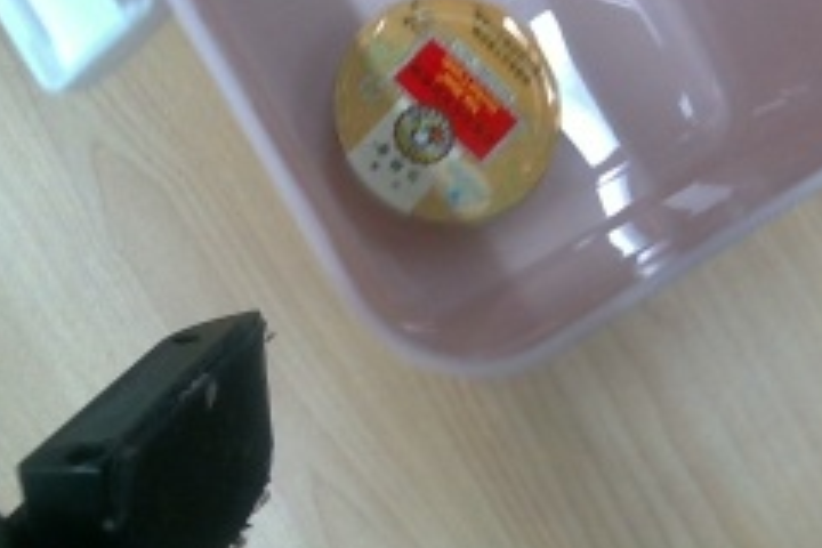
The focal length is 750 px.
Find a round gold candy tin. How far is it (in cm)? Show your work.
Pixel: (443, 80)
Endpoints: (337, 107), (556, 107)
Apparent span = 556 − 337 = 219 px
Physical span ≈ 6.5 cm
Distance from the camera = focal length × physical span ÷ apparent span = 750 × 6.5 ÷ 219 = 22.3 cm
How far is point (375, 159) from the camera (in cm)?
22.2
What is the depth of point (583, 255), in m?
0.255
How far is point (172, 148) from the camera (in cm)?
23.8
